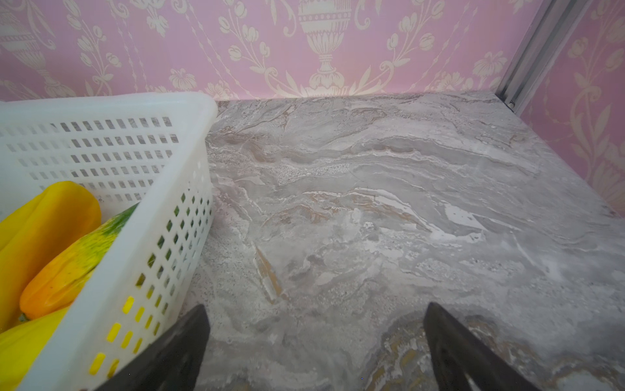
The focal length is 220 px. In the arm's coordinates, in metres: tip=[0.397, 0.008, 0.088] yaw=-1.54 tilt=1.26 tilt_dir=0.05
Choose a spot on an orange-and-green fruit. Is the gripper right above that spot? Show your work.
Orange-and-green fruit: at (53, 289)
Spot straight below the gripper: (319, 356)
Offset right in the image ≈ -0.167 m
Offset up in the image ≈ 0.027 m
Image right, in the arm's axes = (cos(yaw), sin(yaw)) = (cos(-1.54), sin(-1.54)) = (0.031, -1.000)
Image up, in the arm's axes = (-sin(yaw), cos(yaw)) = (1.000, 0.031)
Move = offset right × image right + offset up × image up = -0.167 × (0.031, -1.000) + 0.027 × (1.000, 0.031) = (0.022, 0.168) m
New position = tip + move = (0.397, 0.008) + (0.022, 0.168) = (0.419, 0.176) m
Distance to move = √(0.022² + 0.168²) = 0.169 m
Lined up (within 0.02 m)? 0.169 ≥ 0.02, so no
